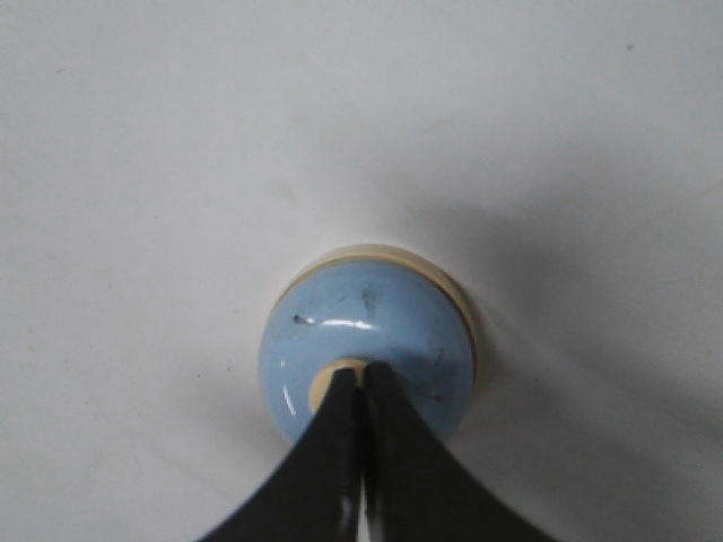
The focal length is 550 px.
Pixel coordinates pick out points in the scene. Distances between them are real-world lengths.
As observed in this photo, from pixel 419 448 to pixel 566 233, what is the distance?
0.331ft

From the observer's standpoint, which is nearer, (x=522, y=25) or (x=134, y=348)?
(x=522, y=25)

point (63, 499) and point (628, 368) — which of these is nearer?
point (628, 368)

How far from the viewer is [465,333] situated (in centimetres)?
15.2

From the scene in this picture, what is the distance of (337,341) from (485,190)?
6.4cm

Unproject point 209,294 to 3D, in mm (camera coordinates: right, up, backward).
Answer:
(-47, -12, -177)

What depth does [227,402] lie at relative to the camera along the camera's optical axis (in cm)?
18.2

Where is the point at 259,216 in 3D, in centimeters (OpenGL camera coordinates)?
(-3.0, 1.3, -17.1)

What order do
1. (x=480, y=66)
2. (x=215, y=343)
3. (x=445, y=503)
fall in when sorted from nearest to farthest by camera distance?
(x=445, y=503) → (x=480, y=66) → (x=215, y=343)

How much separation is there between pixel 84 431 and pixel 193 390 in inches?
1.67

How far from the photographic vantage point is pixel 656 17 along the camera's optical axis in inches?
5.92

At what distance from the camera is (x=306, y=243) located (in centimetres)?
17.1

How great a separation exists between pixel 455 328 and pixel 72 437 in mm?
137

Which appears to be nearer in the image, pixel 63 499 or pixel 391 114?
pixel 391 114

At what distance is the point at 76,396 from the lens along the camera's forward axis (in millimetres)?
188

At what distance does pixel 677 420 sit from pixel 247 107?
15.7 centimetres

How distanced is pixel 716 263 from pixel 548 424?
0.066 metres

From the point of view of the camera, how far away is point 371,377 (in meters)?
0.107

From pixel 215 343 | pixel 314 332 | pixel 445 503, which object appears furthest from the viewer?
pixel 215 343

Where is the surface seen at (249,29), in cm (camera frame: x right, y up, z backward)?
(-3.2, 6.7, -16.4)

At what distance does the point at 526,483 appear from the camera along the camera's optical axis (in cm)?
17.4

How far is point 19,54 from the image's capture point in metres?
0.174

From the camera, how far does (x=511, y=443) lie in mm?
172
